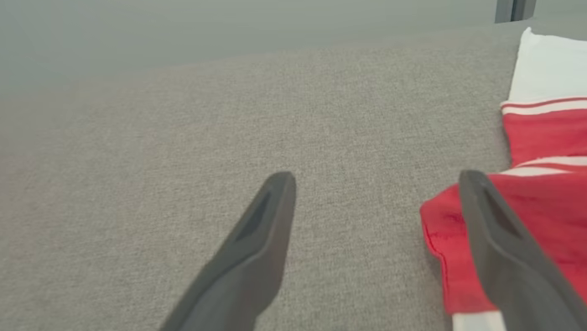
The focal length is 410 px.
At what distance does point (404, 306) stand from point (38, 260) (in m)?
0.165

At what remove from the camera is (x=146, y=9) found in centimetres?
59.4

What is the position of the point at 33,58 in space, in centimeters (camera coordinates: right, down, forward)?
(-36.2, -15.3, 64.2)

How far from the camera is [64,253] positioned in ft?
0.697

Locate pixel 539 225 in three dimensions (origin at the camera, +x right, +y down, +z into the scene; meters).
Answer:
(0.081, 0.021, 0.126)

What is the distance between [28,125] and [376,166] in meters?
0.255

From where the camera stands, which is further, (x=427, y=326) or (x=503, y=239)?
(x=427, y=326)

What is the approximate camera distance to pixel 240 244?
0.261 ft

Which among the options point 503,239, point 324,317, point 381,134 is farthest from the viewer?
point 381,134

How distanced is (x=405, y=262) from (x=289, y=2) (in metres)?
0.505

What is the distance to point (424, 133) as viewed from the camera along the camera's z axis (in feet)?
0.712

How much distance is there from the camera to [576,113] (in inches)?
7.37

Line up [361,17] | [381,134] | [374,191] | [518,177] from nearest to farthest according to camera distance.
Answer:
[518,177]
[374,191]
[381,134]
[361,17]

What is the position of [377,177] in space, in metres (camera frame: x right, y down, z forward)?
(0.041, 0.006, 0.200)

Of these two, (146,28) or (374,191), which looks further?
(146,28)

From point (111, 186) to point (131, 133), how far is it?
1.96 inches

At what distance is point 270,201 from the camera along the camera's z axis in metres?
0.089

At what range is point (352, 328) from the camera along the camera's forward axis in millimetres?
150

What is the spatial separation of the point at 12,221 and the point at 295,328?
0.166 metres

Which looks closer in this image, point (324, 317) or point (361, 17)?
point (324, 317)

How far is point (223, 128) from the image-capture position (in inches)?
10.43

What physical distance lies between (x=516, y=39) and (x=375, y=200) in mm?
210

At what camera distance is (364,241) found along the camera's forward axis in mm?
174
